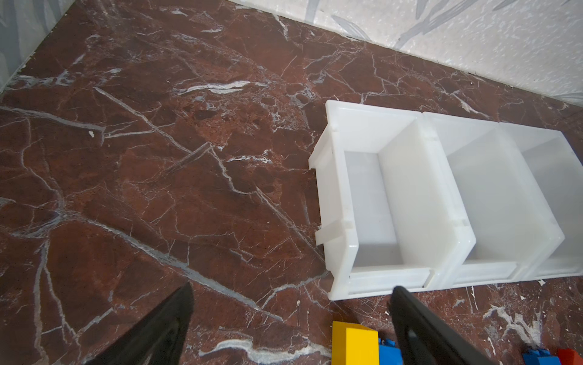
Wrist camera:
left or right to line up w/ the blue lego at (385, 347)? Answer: right
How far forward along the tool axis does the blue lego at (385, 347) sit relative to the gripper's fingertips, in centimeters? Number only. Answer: 4.7
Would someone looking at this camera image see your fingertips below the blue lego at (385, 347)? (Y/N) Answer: N.
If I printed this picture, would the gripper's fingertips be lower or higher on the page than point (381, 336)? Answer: Higher.
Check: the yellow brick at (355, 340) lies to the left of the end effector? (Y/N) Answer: N.
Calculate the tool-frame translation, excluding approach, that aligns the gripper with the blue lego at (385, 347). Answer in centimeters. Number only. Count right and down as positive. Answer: [9.4, 13.8]
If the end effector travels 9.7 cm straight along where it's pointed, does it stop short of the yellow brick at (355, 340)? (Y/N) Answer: N.
